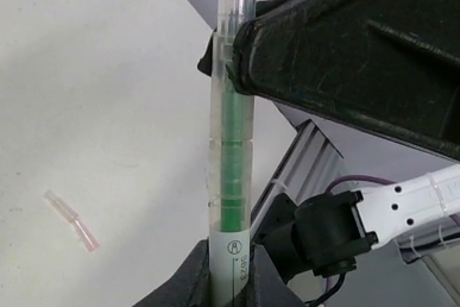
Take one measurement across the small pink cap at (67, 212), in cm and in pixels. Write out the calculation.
Physical span ~ 6.9 cm
Edges: (49, 190), (96, 248)
Span in the image = sqrt((96 - 49)**2 + (248 - 190)**2) = 75 px
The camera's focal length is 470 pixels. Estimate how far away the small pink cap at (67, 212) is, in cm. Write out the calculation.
Depth = focal length * physical span / span in the image = 470 * 6.9 / 75 = 43.2 cm
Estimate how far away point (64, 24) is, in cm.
51.3
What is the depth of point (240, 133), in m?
0.105
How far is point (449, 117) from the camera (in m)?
0.130
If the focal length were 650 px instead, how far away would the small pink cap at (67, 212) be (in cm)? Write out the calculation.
Depth = focal length * physical span / span in the image = 650 * 6.9 / 75 = 59.8 cm
